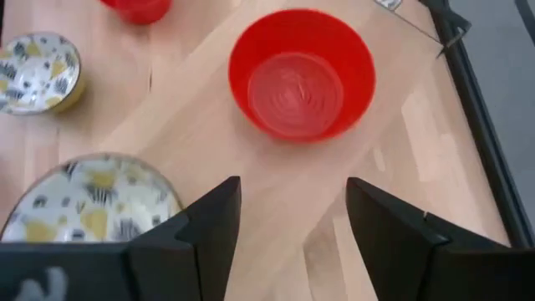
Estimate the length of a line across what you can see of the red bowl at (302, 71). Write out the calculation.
Actual size ≈ 12.2 cm
Edges: (228, 75), (374, 75)
Apparent size = 374 - 228 = 146 px
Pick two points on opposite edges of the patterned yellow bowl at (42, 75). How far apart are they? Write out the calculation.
Actual size ≈ 11.1 cm
Edges: (42, 33), (42, 111)
Apparent size = 111 - 33 = 78 px
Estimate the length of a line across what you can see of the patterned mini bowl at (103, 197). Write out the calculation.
Actual size ≈ 10.8 cm
Edges: (21, 198), (177, 198)
Apparent size = 177 - 21 = 156 px
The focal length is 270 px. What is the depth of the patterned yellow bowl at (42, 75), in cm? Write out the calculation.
Distance from the camera = focal length * actual size / apparent size = 270 * 11.1 / 78 = 38.4 cm
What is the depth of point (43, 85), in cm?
41.1
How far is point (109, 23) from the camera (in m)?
0.45
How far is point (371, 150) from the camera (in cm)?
40.7
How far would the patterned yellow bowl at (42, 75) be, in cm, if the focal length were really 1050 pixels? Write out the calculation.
Distance from the camera = focal length * actual size / apparent size = 1050 * 11.1 / 78 = 149.4 cm
